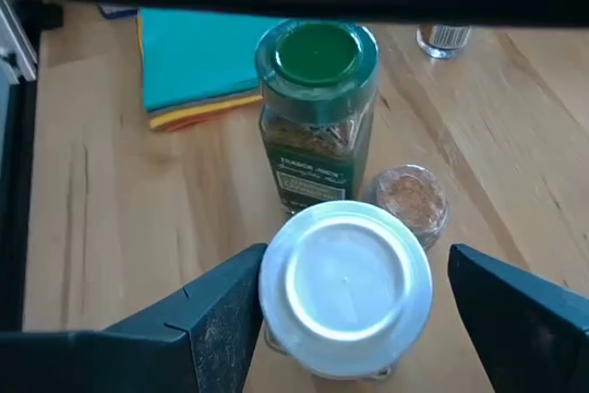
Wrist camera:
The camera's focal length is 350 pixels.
Q: If the image were rotated by 180 degrees, would the lid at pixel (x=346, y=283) lie to the left or right of the silver-lidded jar at pixel (x=443, y=38)?
A: right
Q: In the image, which direction should the silver-lidded jar at pixel (x=443, y=38) be nudged to increase its distance from the green-lidded jar at pixel (x=316, y=56), left or right?
A: right
Q: If pixels are streamed from the bottom row upward, does the lid arrive after the green-lidded jar at pixel (x=316, y=56)?
A: no
Q: Turn the image upside down: which of the lid or the silver-lidded jar at pixel (x=443, y=38) would now appear higher?
A: the lid
Q: With two side-by-side cameras at this spot, which would have the bigger pixel offset between views: the lid or the silver-lidded jar at pixel (x=443, y=38)?
A: the lid
